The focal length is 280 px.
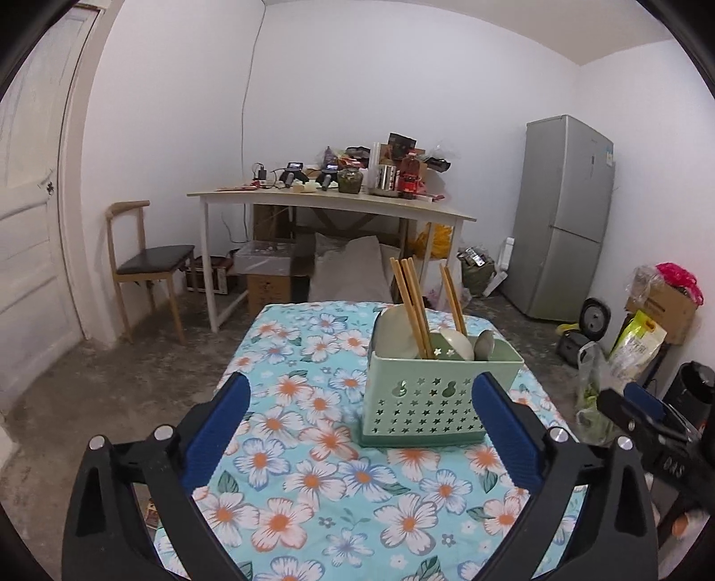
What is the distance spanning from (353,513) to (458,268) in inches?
72.93

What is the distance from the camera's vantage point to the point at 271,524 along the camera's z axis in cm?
19.9

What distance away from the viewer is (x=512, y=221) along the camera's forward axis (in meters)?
2.115

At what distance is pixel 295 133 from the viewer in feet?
6.502

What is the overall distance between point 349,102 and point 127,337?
231.4 centimetres

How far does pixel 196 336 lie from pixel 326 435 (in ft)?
4.041

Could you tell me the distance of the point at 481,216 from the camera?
7.001 ft

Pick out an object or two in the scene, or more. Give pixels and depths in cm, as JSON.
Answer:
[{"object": "bench", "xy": [286, 447], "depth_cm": 29.4}, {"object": "caddy", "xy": [439, 398], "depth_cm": 29.0}]

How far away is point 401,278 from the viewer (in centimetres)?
28.9

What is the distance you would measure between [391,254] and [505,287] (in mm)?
1241

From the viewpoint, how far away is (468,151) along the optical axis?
1919 mm

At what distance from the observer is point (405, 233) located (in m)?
1.742

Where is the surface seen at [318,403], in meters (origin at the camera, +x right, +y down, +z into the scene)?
(-0.053, 0.140, 0.355)

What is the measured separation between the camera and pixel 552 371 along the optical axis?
1.262m

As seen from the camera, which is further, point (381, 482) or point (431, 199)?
point (431, 199)

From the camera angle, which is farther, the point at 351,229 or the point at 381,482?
the point at 351,229

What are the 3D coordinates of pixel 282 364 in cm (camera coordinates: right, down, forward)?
(-12.2, 10.3, 42.5)

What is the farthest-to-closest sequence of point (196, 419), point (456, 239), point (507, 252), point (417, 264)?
point (507, 252) > point (417, 264) > point (456, 239) > point (196, 419)
